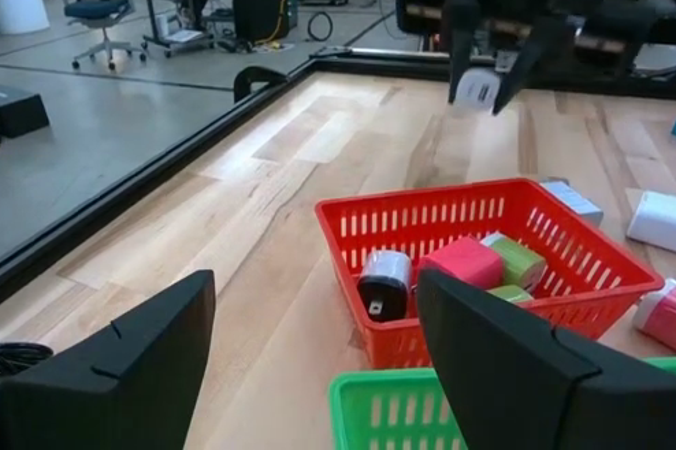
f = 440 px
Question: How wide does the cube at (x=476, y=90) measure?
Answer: I'd estimate 3.0 centimetres.

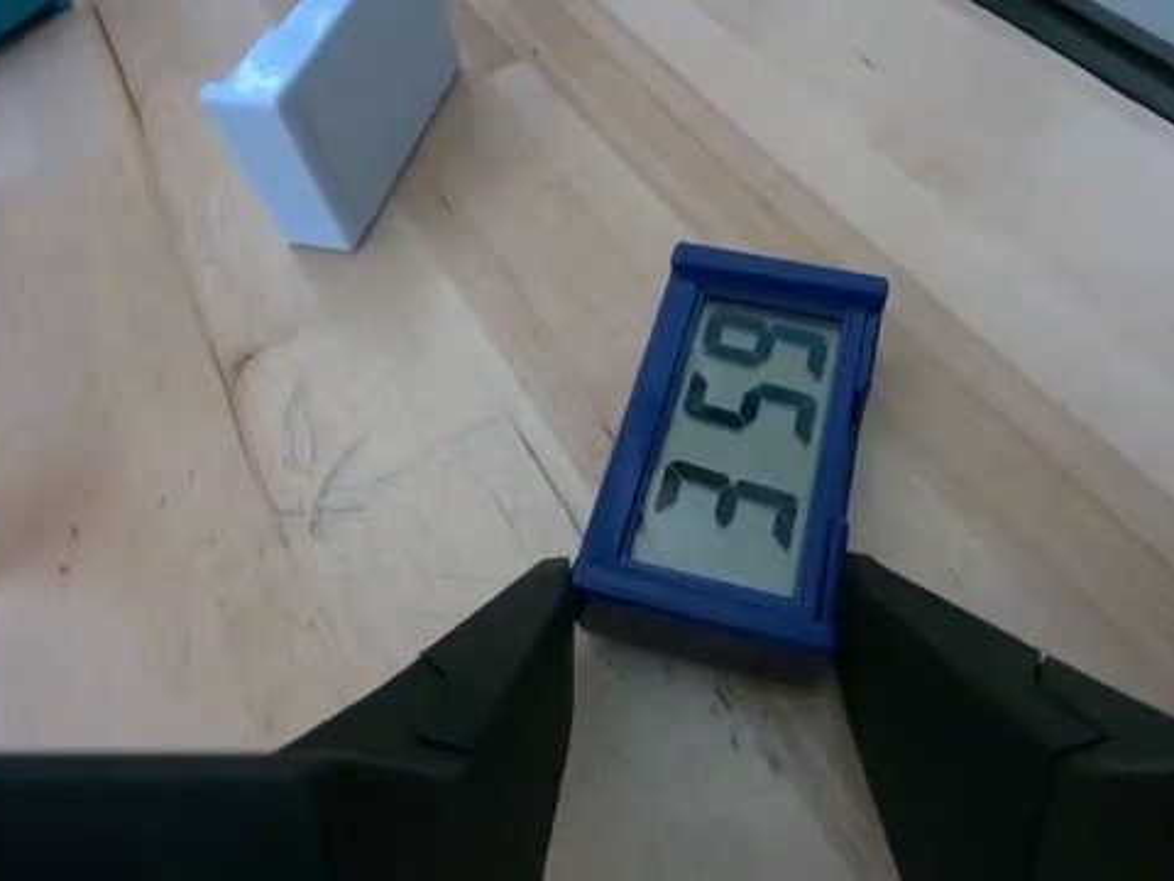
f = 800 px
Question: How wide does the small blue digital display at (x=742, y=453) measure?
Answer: I'd estimate 3.2 centimetres.

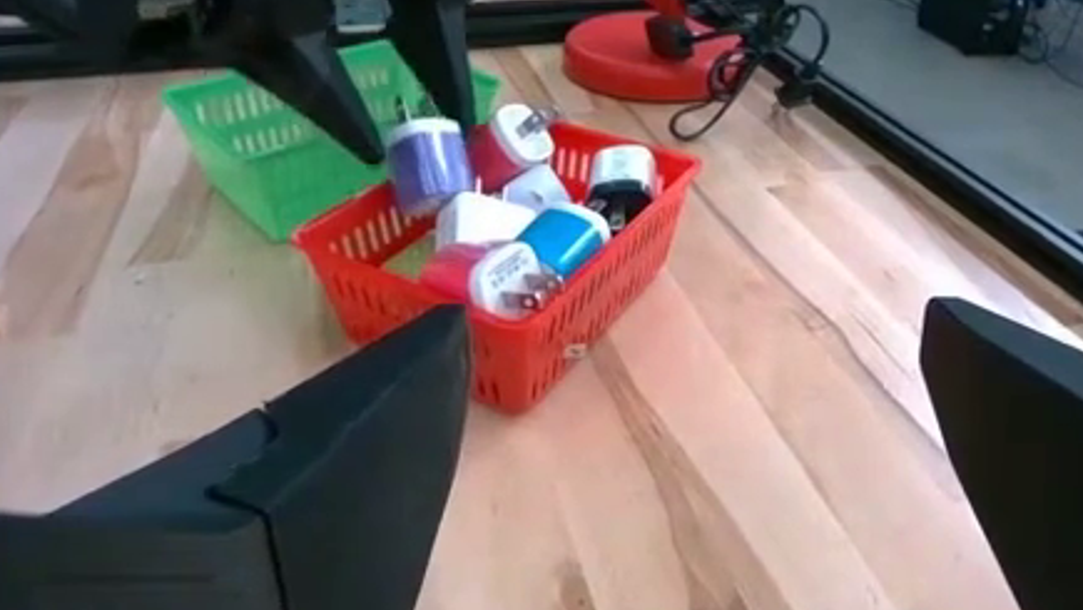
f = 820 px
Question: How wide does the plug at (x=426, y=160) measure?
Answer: I'd estimate 3.6 centimetres.

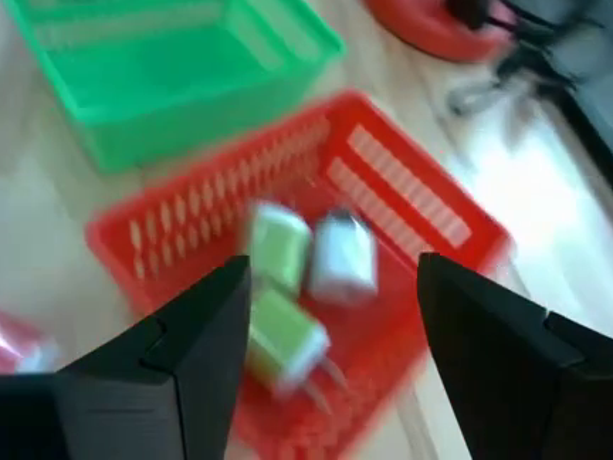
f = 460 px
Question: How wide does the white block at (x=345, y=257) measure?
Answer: I'd estimate 3.3 centimetres.

